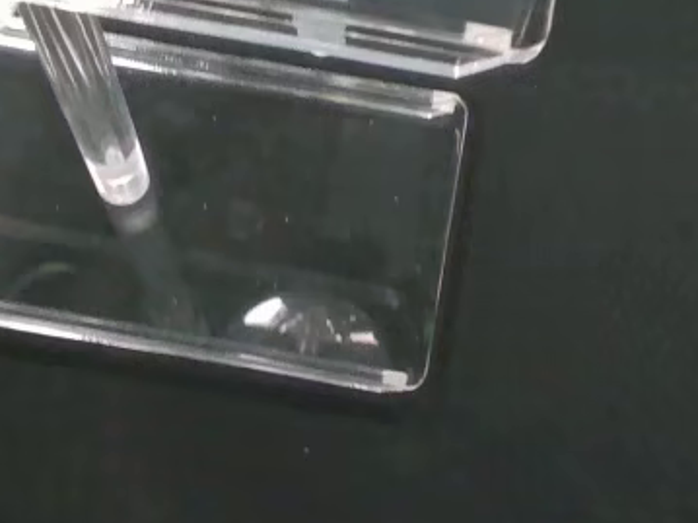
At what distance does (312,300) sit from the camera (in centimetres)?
35.0

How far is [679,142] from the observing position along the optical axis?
1.222ft

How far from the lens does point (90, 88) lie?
11.43 inches

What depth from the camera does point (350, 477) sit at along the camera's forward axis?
335 mm

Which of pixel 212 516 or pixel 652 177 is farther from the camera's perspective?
pixel 652 177

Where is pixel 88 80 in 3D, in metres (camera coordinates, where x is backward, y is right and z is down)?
(-0.286, -0.063, -0.044)

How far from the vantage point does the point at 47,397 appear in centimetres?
33.9

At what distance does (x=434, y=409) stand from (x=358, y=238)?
5.6cm

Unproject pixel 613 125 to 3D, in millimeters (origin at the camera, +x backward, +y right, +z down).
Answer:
(-374, 84, -43)

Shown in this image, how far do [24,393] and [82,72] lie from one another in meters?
0.104

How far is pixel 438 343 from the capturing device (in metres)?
0.348

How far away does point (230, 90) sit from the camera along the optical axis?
14.62 inches

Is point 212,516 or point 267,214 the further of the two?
point 267,214

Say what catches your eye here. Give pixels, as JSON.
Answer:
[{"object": "transparent funnel stand", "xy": [312, 230]}]

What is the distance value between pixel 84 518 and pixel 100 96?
117 mm

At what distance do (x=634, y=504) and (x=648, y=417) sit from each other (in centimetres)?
2.5

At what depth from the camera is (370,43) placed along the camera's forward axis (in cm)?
17.6

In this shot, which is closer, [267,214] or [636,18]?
[267,214]
